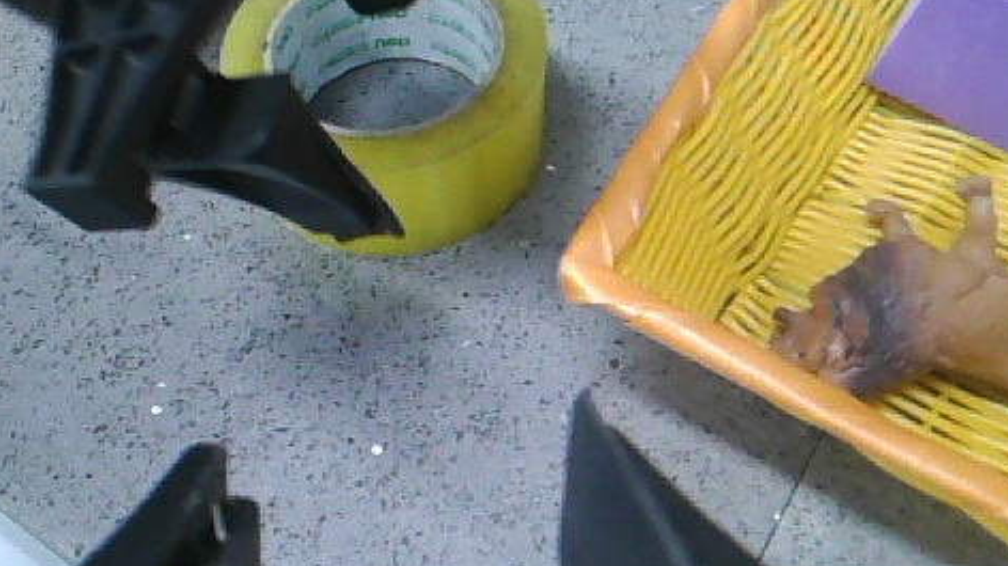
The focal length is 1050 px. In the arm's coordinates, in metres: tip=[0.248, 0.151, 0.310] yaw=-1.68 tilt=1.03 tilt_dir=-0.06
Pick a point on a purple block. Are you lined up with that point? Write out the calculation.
Purple block: pixel (979, 52)
Spot straight below the gripper: below the image
Offset right in the image ~ 0.171 m
Offset up in the image ~ 0.198 m
Image right, in the arm's axes = (cos(yaw), sin(yaw)) = (cos(-1.68), sin(-1.68)) = (-0.109, -0.994)
Image up, in the arm's axes = (-sin(yaw), cos(yaw)) = (0.994, -0.109)
Move = offset right * image right + offset up * image up = 0.171 * (-0.109, -0.994) + 0.198 * (0.994, -0.109) = (0.178, -0.192) m
Goal = tip + move = (0.248, 0.151) + (0.178, -0.192) = (0.426, -0.041) m
Distance to move = sqrt(0.178**2 + (-0.192)**2) = 0.262 m
Lined up (within 0.02 m)? 0.262 >= 0.02, so no
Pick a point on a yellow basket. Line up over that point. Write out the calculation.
Yellow basket: pixel (727, 212)
Spot straight below the gripper: below the image
Offset right in the image ~ 0.089 m
Offset up in the image ~ 0.153 m
Image right, in the arm's axes = (cos(yaw), sin(yaw)) = (cos(-1.68), sin(-1.68)) = (-0.109, -0.994)
Image up, in the arm's axes = (-sin(yaw), cos(yaw)) = (0.994, -0.109)
Move = offset right * image right + offset up * image up = 0.089 * (-0.109, -0.994) + 0.153 * (0.994, -0.109) = (0.142, -0.105) m
Goal = tip + move = (0.248, 0.151) + (0.142, -0.105) = (0.390, 0.046) m
Distance to move = sqrt(0.142**2 + (-0.105)**2) = 0.177 m
Already lined up (within 0.02 m)? 0.177 >= 0.02, so no
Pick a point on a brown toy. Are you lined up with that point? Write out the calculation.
Brown toy: pixel (917, 308)
Spot straight below the gripper: below the image
Offset right in the image ~ 0.130 m
Offset up in the image ~ 0.113 m
Image right, in the arm's axes = (cos(yaw), sin(yaw)) = (cos(-1.68), sin(-1.68)) = (-0.109, -0.994)
Image up, in the arm's axes = (-sin(yaw), cos(yaw)) = (0.994, -0.109)
Move = offset right * image right + offset up * image up = 0.130 * (-0.109, -0.994) + 0.113 * (0.994, -0.109) = (0.098, -0.142) m
Goal = tip + move = (0.248, 0.151) + (0.098, -0.142) = (0.346, 0.009) m
Distance to move = sqrt(0.098**2 + (-0.142)**2) = 0.173 m
Lined up (within 0.02 m)? 0.173 >= 0.02, so no
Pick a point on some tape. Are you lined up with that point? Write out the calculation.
Tape: pixel (447, 174)
Spot straight below the gripper: below the image
Offset right in the image ~ 0.005 m
Offset up in the image ~ 0.172 m
Image right, in the arm's axes = (cos(yaw), sin(yaw)) = (cos(-1.68), sin(-1.68)) = (-0.109, -0.994)
Image up, in the arm's axes = (-sin(yaw), cos(yaw)) = (0.994, -0.109)
Move = offset right * image right + offset up * image up = 0.005 * (-0.109, -0.994) + 0.172 * (0.994, -0.109) = (0.170, -0.024) m
Goal = tip + move = (0.248, 0.151) + (0.170, -0.024) = (0.418, 0.127) m
Distance to move = sqrt(0.170**2 + (-0.024)**2) = 0.172 m
Lined up (within 0.02 m)? 0.172 >= 0.02, so no
